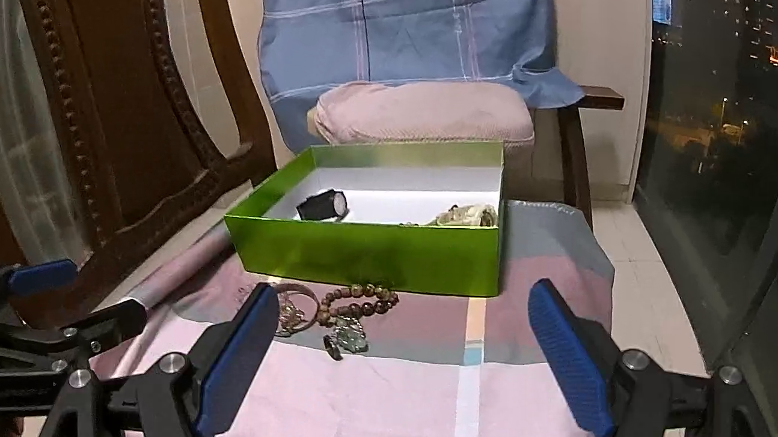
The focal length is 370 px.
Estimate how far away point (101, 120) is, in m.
0.268
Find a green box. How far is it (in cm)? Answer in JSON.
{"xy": [394, 183], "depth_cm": 51.5}
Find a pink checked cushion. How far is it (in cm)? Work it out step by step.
Location: (357, 110)
Edges: (316, 109), (531, 117)
Size in pixels = √((531 - 316)² + (117 - 109)²) = 215 px
Physical size ≈ 37.7 cm
Depth = focal length × physical size / size in pixels = 370 × 37.7 / 215 = 64.9 cm
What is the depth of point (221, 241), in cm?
38.9
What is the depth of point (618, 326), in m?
0.749
